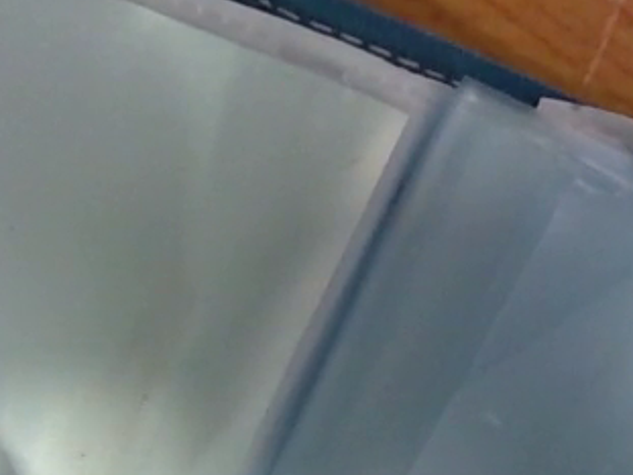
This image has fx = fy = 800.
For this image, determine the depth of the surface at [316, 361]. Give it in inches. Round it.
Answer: 3 in
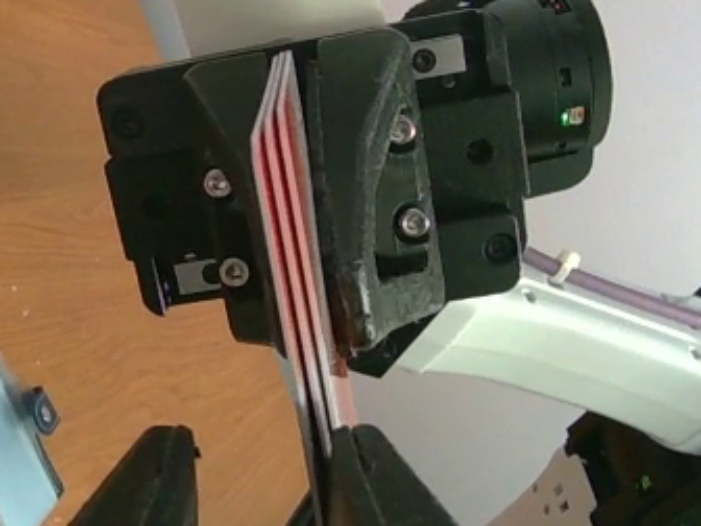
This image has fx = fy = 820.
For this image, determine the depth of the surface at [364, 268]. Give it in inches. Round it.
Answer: 5 in
